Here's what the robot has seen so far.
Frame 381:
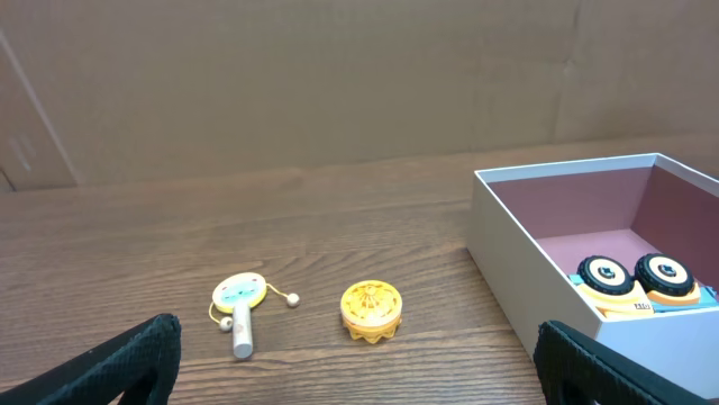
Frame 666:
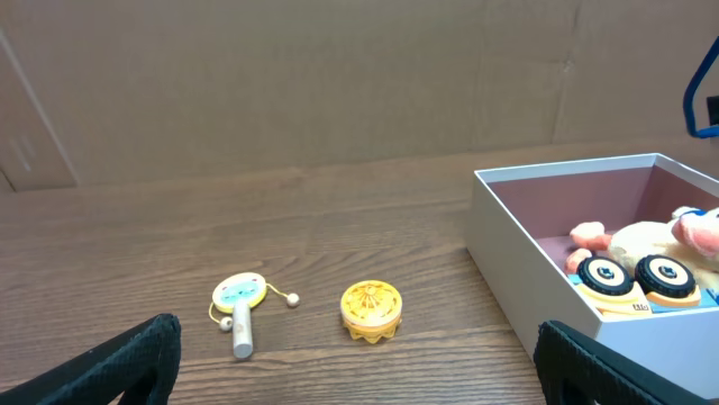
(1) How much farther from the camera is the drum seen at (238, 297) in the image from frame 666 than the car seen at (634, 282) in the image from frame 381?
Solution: 9.0 cm
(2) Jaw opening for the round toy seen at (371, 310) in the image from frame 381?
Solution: Approximately 4.9 cm
